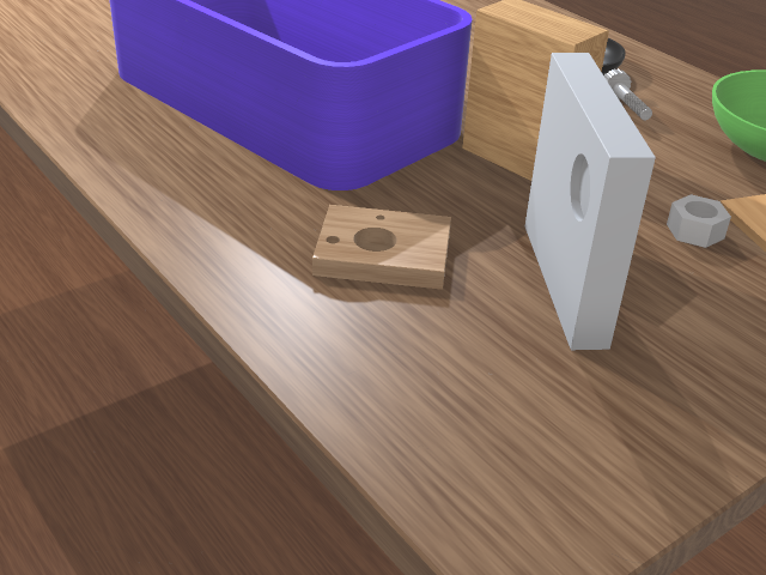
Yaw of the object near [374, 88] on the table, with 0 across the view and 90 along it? 44°
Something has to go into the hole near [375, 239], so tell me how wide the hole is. 3.1 cm
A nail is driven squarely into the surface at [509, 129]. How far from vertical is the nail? 90°
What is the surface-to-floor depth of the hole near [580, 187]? 0.6 cm
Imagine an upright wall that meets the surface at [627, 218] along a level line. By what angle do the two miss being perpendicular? 90°
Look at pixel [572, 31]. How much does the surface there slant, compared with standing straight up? 90°
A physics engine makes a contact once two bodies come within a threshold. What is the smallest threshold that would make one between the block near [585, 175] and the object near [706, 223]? 8.7 cm
